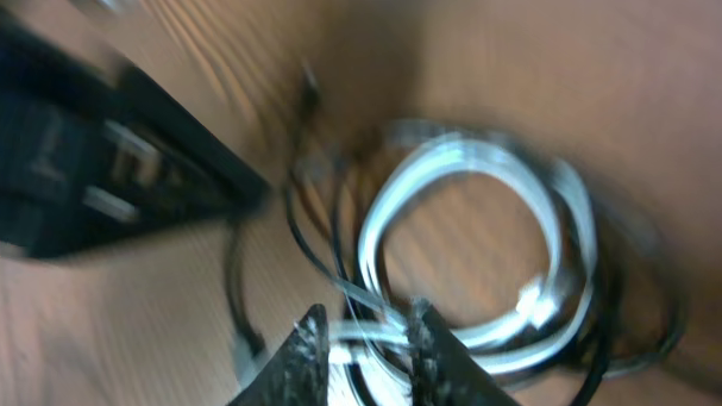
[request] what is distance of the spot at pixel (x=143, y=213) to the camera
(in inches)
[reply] 5
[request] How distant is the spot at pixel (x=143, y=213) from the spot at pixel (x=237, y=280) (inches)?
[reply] 4
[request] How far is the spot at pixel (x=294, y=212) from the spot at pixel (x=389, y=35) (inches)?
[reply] 5
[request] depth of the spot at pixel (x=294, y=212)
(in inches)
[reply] 9
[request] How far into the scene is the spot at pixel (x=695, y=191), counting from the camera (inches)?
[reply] 6
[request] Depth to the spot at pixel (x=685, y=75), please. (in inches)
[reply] 7
